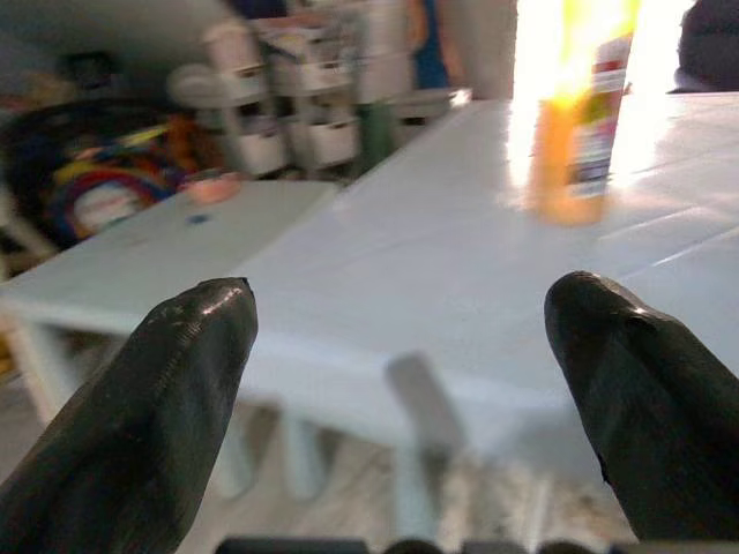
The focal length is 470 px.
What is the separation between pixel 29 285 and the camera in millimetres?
920

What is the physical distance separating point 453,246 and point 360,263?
0.202 ft

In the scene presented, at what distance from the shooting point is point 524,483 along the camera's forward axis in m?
0.855

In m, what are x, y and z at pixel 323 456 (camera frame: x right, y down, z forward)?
(-0.103, 0.375, 0.972)

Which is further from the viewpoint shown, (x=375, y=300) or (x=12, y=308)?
(x=12, y=308)

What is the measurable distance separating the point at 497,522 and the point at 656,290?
0.703 metres

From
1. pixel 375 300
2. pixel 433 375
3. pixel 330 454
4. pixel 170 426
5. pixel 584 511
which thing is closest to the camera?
pixel 170 426

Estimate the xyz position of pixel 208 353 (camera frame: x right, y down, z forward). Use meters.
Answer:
(-0.027, 0.013, 0.077)

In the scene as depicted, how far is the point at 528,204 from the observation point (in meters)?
0.357

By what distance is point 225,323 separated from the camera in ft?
0.280

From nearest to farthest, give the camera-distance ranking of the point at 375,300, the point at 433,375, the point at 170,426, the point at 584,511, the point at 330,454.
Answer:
the point at 170,426
the point at 433,375
the point at 375,300
the point at 584,511
the point at 330,454

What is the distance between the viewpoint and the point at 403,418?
0.205m

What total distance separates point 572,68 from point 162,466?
11.90 inches

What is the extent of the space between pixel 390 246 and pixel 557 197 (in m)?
0.120

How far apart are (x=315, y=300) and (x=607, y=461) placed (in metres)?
0.182

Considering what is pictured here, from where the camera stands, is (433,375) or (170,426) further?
(433,375)

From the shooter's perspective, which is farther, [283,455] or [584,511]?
[283,455]

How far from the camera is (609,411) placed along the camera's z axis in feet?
0.259

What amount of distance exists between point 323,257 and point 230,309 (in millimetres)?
203

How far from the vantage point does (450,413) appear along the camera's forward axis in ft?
0.647

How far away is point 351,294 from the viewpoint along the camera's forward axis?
0.252 metres

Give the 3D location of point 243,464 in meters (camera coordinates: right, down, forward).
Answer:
(-0.254, 0.369, 0.913)

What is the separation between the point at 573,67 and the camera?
280mm
